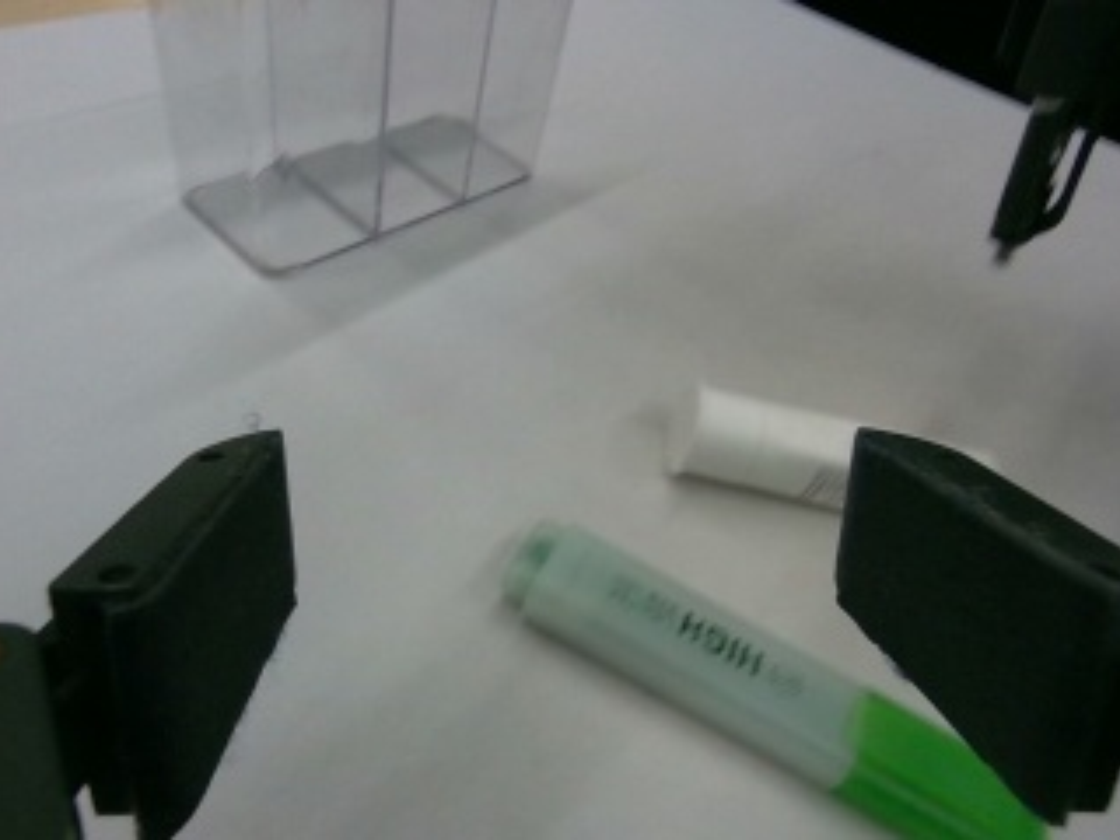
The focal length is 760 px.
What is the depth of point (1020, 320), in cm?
30.2
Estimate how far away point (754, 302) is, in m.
0.279
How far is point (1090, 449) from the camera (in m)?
0.255
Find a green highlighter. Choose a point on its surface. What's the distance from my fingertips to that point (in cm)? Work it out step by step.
Where the fingertips would meet: at (571, 471), depth: about 11.4 cm
Green highlighter: at (586, 593), depth: about 16.8 cm
Ahead = object depth - fingertip depth = 16.8 - 11.4 = 5.4 cm
Right of the fingertips: about 0.8 cm
Down from the fingertips: about 3.1 cm
Straight-line distance = sqrt(ahead^2 + right^2 + down^2) = sqrt(5.4^2 + 0.8^2 + 3.1^2) = 6.3 cm
